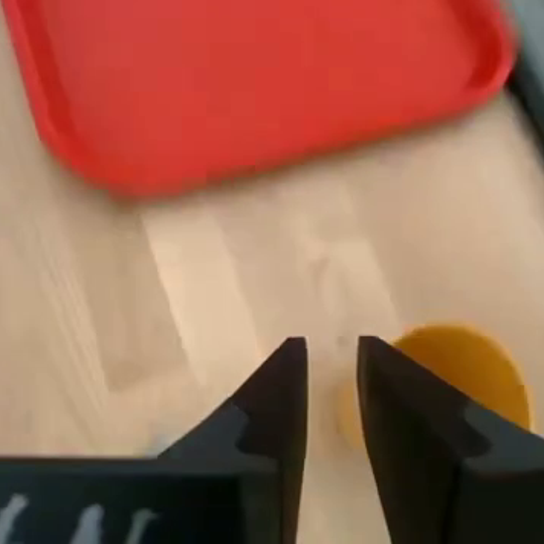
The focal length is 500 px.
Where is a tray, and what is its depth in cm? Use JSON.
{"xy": [193, 87], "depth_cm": 34.0}
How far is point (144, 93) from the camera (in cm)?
33.3
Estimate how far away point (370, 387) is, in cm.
9.1
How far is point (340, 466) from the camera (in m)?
0.293
